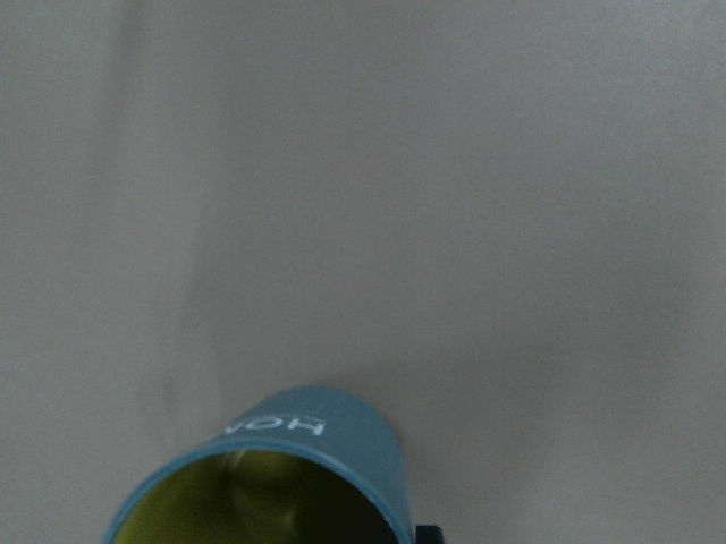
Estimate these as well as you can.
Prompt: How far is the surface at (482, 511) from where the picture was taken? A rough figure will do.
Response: It's about 22 centimeters away.

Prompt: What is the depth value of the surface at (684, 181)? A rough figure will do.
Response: The camera is 21 centimeters from the surface at (684, 181).

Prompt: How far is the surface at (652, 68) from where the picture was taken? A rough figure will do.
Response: 22 centimeters or so.

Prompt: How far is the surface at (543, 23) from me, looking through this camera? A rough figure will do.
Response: Approximately 22 centimeters.

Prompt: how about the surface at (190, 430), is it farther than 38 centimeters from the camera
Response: No

